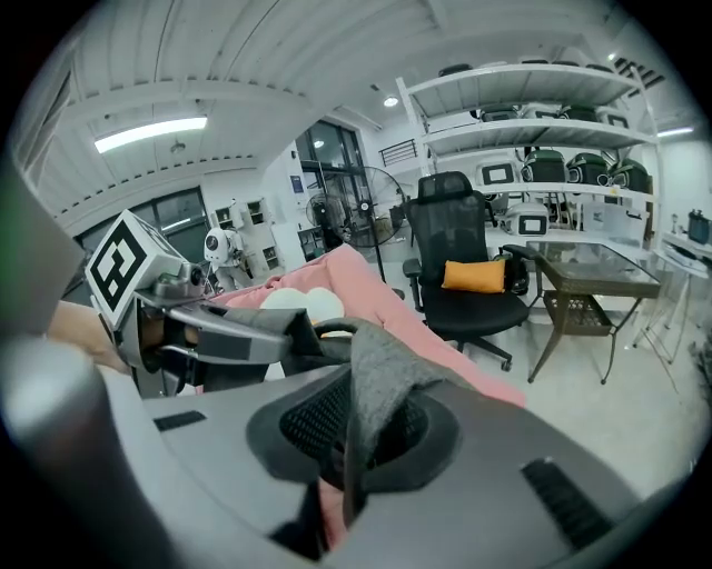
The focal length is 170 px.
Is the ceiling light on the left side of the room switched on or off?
The ceiling light on the left is switched on.
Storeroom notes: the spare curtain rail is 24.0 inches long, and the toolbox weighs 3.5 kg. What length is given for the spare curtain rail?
The spare curtain rail is 24.0 inches long.
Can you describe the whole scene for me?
This is a wide, fisheye view of a bright indoor workspace with white walls and a ridged white ceiling. In the foreground are a gripper, a cube with a black-and-white marker and some grey cloth, with something pink and padded behind them. Further back there are an office chair, a table, a large fan and tall white shelves holding equipment.
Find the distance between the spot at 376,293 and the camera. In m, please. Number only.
0.55
